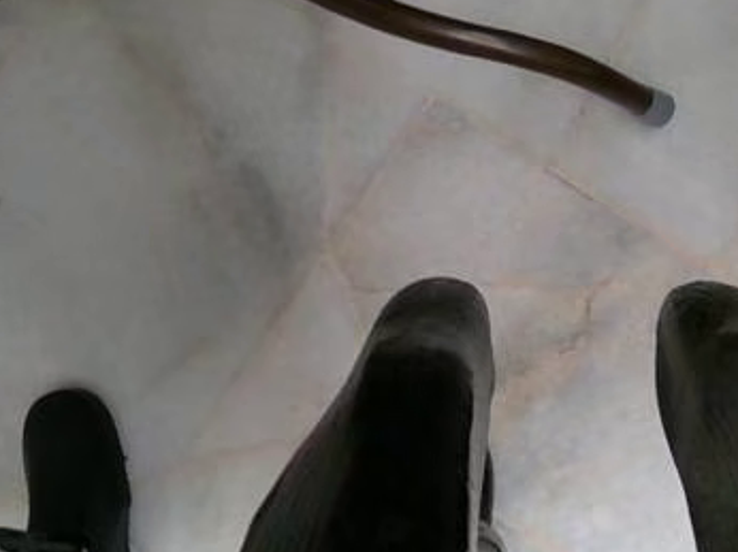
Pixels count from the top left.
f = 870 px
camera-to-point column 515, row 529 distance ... 63 cm.
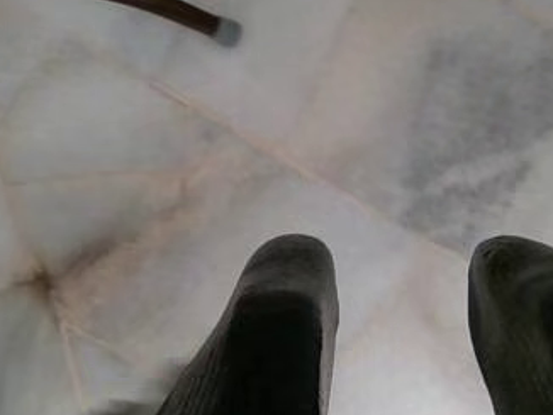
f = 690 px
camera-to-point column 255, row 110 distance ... 69 cm.
